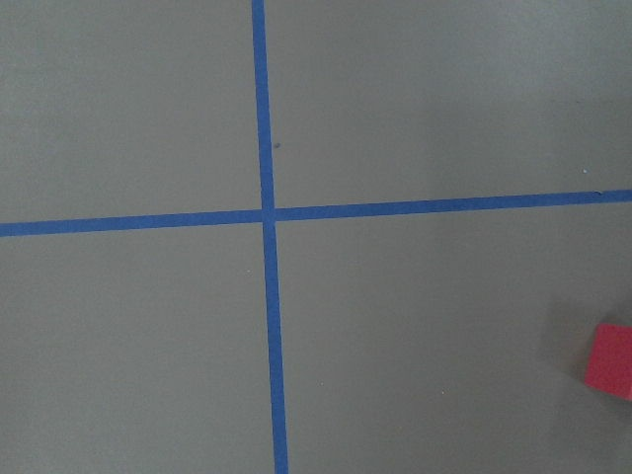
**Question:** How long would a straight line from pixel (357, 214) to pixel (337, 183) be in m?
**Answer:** About 0.030 m.

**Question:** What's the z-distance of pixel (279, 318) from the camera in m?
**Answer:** About 0.354 m.

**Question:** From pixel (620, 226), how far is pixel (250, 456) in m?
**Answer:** About 0.345 m.

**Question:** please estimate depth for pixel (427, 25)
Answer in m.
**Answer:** About 0.377 m.

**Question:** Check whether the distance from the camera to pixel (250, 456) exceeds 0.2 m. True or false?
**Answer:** True.

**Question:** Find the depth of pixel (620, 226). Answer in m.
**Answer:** About 0.371 m.

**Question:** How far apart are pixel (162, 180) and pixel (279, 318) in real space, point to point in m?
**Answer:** About 0.142 m.

